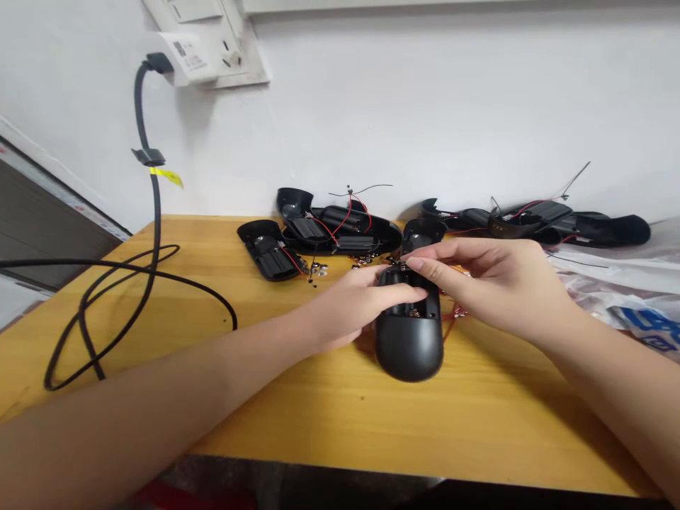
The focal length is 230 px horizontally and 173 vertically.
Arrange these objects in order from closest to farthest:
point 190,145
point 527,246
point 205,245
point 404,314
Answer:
point 527,246
point 404,314
point 190,145
point 205,245

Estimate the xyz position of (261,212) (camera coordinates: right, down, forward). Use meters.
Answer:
(-0.149, -0.107, 0.436)

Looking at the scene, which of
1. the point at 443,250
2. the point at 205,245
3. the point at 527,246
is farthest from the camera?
the point at 205,245

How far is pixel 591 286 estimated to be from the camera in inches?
10.24

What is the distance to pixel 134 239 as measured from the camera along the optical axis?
39.7 cm

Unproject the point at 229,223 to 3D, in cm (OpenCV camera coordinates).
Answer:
(-20.9, -7.9, 43.5)

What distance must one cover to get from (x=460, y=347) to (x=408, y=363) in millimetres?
87

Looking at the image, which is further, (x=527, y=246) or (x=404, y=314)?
(x=404, y=314)

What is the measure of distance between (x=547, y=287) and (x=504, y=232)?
0.202 metres

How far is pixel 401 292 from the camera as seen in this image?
0.185m

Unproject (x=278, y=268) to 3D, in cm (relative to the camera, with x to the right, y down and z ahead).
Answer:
(-8.0, 2.3, 29.6)

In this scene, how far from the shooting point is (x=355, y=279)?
0.217 m

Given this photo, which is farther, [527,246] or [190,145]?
[190,145]

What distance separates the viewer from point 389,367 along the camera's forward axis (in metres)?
0.187

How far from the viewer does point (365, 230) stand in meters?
0.351

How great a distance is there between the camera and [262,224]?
0.343 meters

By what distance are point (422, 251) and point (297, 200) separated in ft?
0.833

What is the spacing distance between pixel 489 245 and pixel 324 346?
171mm

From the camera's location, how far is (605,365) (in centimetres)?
13.4

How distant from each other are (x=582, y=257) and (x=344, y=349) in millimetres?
322

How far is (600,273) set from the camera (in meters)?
0.254

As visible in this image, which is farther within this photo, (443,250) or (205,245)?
(205,245)

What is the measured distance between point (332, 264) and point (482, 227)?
0.244 meters
